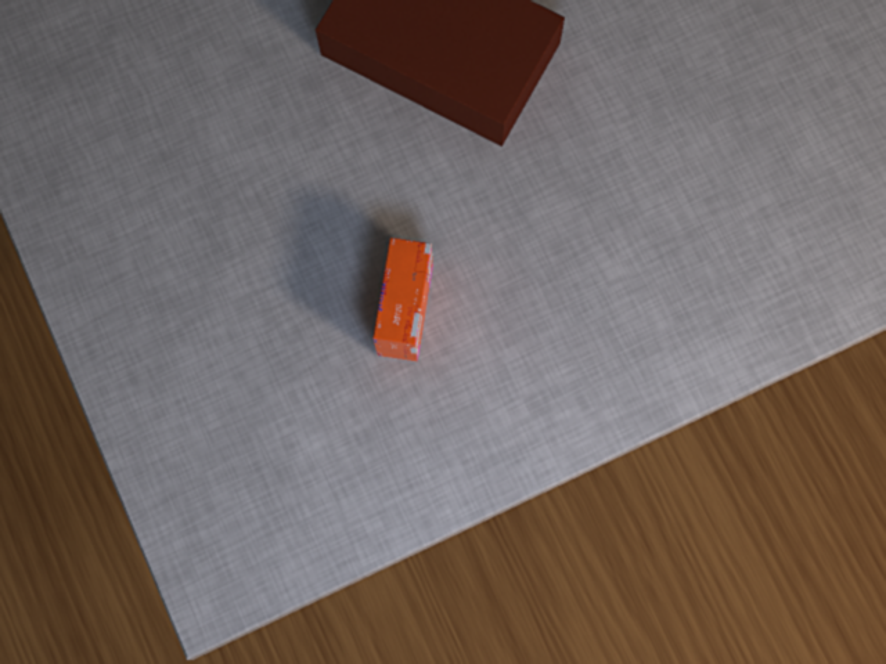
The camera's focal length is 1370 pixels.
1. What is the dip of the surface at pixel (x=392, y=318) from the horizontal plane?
0°
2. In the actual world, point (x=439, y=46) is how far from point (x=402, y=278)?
20.6 cm
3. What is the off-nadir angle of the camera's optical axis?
13°
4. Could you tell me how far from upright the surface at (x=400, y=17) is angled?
90°
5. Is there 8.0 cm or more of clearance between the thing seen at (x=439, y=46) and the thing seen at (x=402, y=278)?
yes
